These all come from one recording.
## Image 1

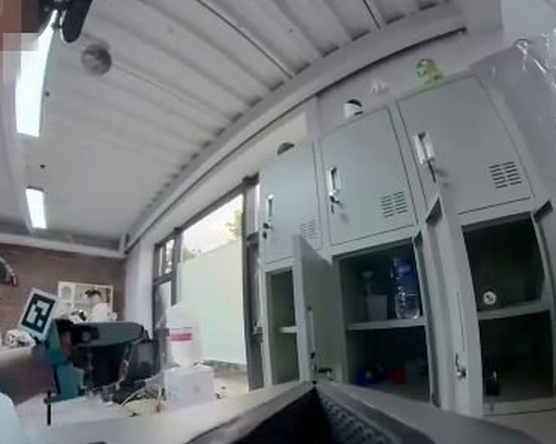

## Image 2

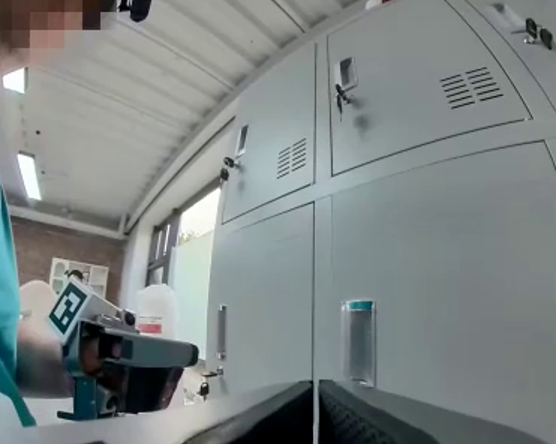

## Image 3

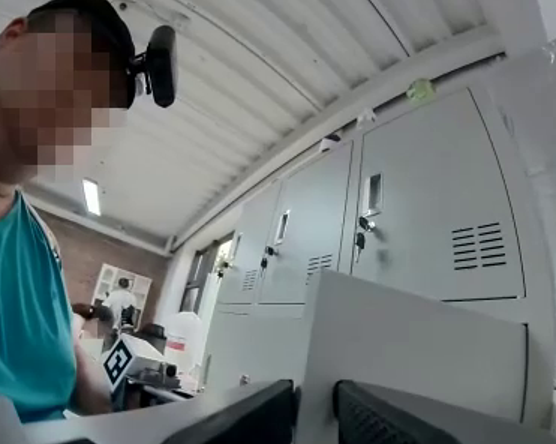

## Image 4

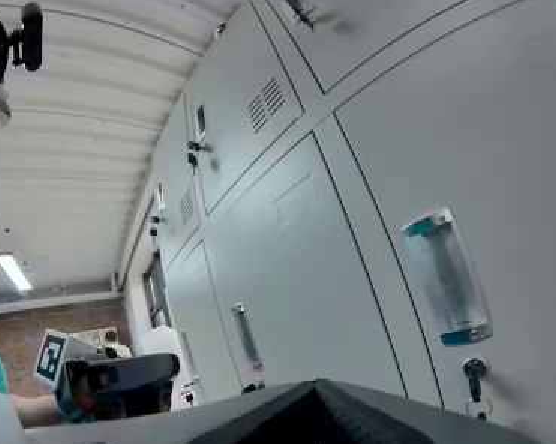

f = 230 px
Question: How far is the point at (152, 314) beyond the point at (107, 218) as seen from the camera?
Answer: 68 centimetres.

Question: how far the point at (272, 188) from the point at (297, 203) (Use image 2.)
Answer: 8 centimetres.

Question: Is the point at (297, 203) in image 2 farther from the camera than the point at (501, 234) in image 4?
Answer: Yes.

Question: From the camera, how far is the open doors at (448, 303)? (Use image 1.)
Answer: 31 centimetres.

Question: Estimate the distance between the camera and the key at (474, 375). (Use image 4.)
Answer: 10 centimetres.

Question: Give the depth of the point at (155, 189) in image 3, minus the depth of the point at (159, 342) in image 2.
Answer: 299 centimetres.

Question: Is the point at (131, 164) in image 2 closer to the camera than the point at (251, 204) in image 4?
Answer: No.

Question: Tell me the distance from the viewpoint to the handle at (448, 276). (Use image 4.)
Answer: 14 centimetres.

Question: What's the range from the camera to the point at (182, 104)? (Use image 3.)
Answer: 188 centimetres.

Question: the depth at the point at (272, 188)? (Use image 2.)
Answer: 42 centimetres.

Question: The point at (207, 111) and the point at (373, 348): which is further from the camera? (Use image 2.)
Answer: The point at (207, 111).

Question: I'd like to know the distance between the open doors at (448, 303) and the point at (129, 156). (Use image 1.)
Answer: 301 centimetres.

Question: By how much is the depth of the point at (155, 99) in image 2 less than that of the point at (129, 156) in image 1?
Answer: 49 centimetres.

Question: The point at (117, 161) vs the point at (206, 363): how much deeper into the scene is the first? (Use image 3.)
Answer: 202 centimetres.

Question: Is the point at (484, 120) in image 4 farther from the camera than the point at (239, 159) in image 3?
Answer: No.

